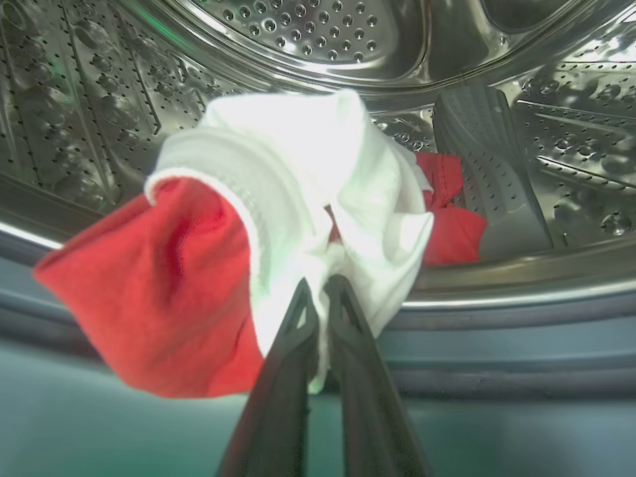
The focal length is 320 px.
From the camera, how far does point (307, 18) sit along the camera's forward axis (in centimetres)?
31.3

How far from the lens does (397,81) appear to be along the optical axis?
1.092 ft

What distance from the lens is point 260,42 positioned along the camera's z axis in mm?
327

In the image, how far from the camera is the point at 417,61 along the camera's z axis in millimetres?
319

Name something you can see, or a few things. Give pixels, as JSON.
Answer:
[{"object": "grey rubber ring", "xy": [562, 332]}, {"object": "red-and-white garment", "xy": [177, 279]}, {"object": "steel drum", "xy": [629, 133]}]

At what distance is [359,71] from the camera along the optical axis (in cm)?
33.6

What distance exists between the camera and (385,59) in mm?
324

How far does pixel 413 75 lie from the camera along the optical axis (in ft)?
1.071
